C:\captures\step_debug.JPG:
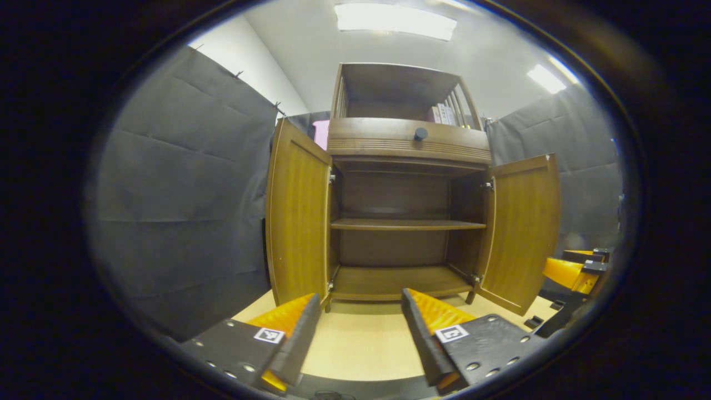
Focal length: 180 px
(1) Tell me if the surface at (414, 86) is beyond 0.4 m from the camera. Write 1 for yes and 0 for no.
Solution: 1
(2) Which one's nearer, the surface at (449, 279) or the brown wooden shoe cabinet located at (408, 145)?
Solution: the brown wooden shoe cabinet located at (408, 145)
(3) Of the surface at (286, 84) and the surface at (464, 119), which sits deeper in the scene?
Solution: the surface at (286, 84)
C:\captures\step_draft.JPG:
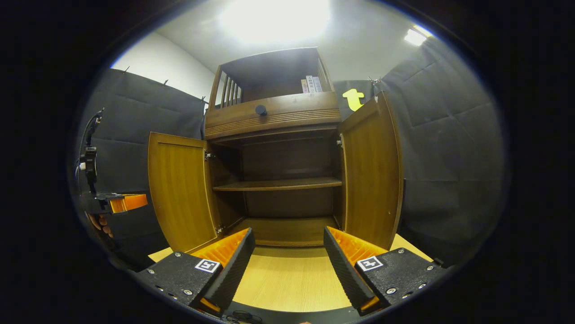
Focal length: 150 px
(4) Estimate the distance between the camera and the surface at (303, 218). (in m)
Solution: around 0.843 m
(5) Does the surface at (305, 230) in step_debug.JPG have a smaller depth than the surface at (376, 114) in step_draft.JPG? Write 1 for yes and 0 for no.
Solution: 0
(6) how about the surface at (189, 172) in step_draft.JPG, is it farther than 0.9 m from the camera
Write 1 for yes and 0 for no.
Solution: 0
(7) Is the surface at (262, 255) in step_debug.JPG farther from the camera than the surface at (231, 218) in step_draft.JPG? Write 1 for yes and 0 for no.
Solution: 1
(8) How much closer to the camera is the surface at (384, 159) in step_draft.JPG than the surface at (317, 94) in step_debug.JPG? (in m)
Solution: 1.928 m
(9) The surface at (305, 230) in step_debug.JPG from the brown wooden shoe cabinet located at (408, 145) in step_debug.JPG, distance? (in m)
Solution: around 0.436 m
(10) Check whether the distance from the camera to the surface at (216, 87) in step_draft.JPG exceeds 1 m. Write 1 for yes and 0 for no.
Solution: 0
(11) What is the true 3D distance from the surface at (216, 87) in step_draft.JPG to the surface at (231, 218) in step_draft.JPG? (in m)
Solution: around 0.785 m
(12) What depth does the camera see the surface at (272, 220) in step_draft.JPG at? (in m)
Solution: around 0.849 m
